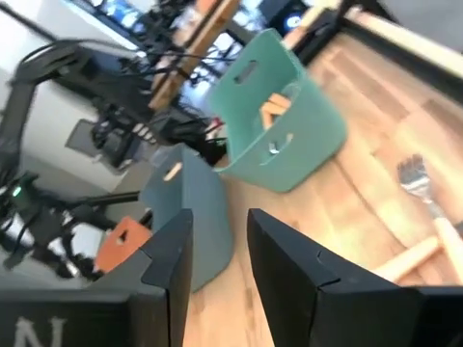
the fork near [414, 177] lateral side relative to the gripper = Right.
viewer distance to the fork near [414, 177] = 330 millimeters.
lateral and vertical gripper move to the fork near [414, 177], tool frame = 218 millimeters right / 65 millimeters down.
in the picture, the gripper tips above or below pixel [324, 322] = Above.
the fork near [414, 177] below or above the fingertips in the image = Above.
